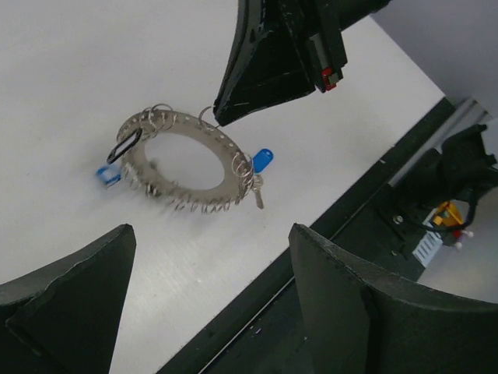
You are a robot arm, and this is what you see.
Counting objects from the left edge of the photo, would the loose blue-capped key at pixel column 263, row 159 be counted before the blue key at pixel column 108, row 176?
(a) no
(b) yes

(a)

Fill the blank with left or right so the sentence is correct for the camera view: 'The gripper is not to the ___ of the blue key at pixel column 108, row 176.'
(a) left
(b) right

(a)

